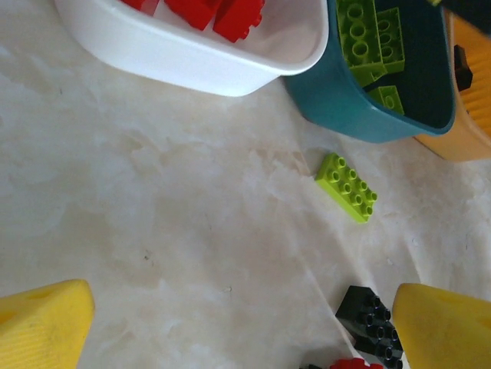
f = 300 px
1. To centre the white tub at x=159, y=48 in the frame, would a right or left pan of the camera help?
left
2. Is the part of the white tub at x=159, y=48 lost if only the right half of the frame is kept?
yes
